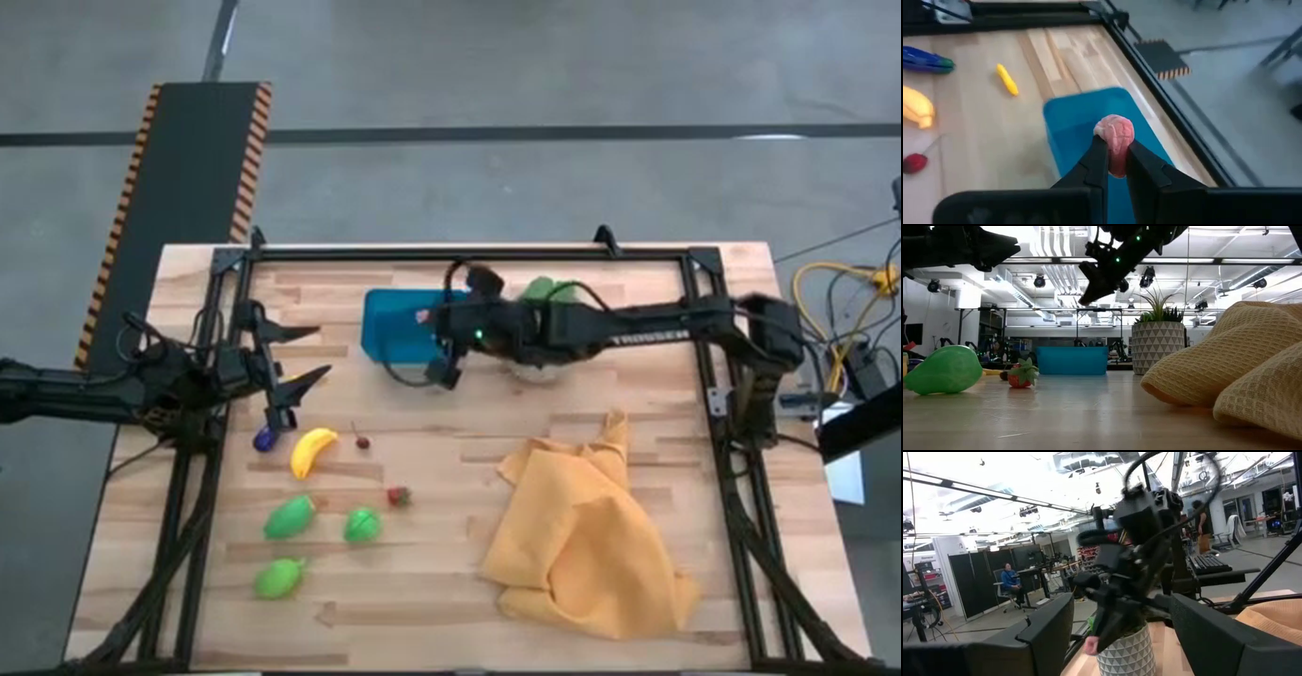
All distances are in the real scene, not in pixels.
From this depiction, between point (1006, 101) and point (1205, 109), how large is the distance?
1737mm

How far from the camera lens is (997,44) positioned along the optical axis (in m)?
0.38

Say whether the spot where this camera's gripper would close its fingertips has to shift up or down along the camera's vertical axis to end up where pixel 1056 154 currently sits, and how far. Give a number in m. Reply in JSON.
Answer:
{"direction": "down", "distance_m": 0.034}

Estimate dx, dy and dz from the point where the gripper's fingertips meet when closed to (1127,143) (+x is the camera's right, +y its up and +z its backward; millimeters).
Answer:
(2, 3, 13)

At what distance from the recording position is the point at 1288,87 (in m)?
2.28

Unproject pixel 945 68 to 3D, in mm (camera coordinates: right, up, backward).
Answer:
(-239, 64, -308)

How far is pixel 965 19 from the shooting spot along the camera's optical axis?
36.4 centimetres

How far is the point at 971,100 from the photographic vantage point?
29.9cm

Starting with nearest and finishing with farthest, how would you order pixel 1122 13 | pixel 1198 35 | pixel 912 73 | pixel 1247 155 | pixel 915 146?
pixel 915 146 < pixel 912 73 < pixel 1122 13 < pixel 1247 155 < pixel 1198 35

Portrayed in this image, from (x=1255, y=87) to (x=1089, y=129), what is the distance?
2413 mm

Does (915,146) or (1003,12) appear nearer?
(915,146)

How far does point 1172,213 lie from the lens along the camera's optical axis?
5.1 centimetres

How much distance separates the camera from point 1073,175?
66 millimetres

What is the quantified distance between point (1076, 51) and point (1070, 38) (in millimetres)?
44

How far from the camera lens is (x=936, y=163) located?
0.24 metres

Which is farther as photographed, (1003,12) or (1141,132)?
(1003,12)

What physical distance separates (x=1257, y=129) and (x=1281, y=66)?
1410 millimetres

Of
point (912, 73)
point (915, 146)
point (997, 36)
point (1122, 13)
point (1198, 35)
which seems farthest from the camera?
point (1198, 35)

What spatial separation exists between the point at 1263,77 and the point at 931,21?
2.85 metres

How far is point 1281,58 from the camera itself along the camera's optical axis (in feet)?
8.74

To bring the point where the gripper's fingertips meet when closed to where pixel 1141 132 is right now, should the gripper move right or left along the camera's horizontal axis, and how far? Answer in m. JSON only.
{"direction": "right", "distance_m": 0.046}

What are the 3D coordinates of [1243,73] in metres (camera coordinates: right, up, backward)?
(1.548, 0.403, -2.199)

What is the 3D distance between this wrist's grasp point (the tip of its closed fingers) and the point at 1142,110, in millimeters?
268

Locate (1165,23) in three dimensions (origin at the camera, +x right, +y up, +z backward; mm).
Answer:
(741, 1025, -2372)

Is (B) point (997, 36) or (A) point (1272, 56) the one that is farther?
(A) point (1272, 56)

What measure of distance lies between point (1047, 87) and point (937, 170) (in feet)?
0.61

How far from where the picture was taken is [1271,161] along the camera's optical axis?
156.4 centimetres
